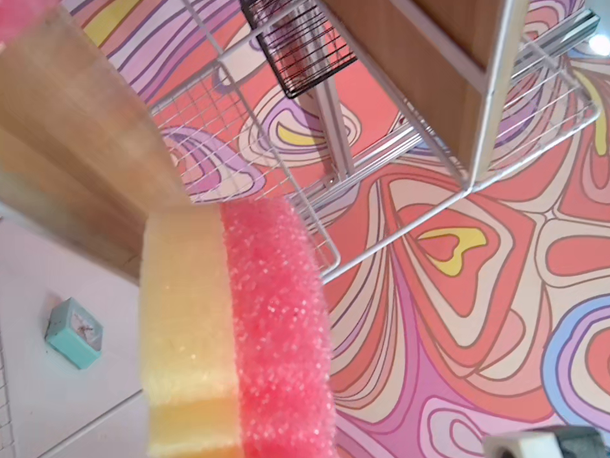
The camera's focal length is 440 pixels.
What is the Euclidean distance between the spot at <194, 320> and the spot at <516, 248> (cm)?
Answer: roughly 76.8 centimeters
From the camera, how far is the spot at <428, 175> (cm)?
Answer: roughly 85.2 centimeters
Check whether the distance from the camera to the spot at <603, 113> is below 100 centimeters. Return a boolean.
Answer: true
